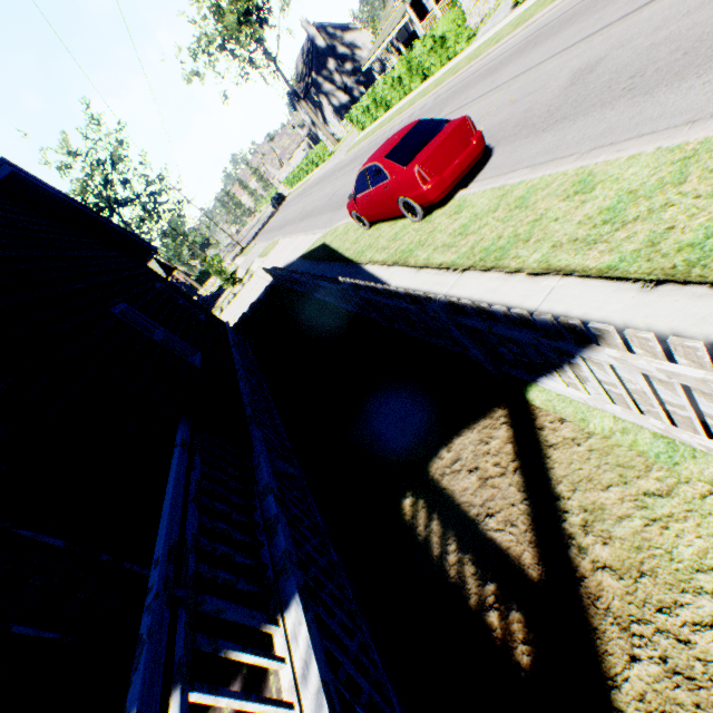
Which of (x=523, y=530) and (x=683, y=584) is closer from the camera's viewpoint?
(x=683, y=584)

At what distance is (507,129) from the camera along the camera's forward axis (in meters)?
8.16

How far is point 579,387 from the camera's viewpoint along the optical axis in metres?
2.85

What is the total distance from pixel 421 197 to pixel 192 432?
6261 mm

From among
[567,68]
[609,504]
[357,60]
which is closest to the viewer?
[609,504]

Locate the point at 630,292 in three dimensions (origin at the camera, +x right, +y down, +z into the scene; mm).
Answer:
(2562, -600, 3340)

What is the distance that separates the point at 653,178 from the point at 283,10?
156 feet

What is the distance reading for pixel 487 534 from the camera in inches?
119

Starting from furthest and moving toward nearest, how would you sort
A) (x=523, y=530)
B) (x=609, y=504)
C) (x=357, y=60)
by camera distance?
(x=357, y=60)
(x=523, y=530)
(x=609, y=504)

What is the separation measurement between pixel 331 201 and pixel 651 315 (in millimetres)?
19839

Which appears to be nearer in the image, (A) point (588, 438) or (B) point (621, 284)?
(A) point (588, 438)

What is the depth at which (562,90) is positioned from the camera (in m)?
7.32

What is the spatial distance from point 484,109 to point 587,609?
12093mm

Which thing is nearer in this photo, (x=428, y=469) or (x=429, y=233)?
(x=428, y=469)

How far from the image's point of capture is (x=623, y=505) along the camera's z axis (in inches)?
98.2

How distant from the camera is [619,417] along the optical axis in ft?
8.73

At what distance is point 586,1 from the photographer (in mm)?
9648

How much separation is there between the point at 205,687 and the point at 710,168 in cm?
580

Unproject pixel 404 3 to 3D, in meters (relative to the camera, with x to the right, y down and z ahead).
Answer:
(4.10, -29.83, 30.16)

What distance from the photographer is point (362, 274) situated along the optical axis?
892cm

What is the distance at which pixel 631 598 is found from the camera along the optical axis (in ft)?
7.18

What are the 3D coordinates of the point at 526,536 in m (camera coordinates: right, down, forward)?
(1.34, 1.42, 2.81)

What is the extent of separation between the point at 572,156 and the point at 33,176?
10.3 metres
